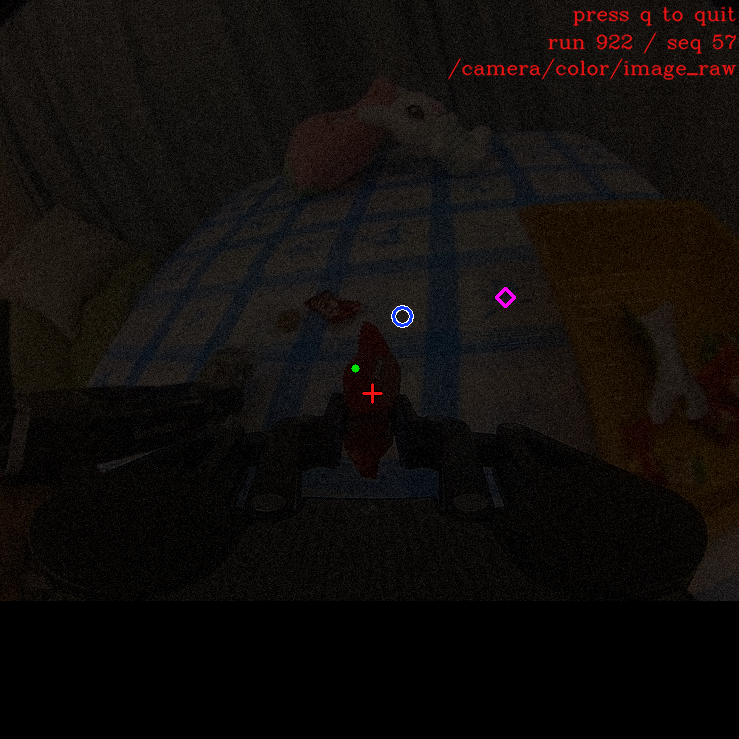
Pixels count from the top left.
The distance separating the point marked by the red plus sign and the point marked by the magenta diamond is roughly 8 in.
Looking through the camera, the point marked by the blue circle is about 12 in away.
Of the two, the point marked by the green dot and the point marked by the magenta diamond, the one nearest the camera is the point marked by the green dot.
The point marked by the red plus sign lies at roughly 5 in from the camera.
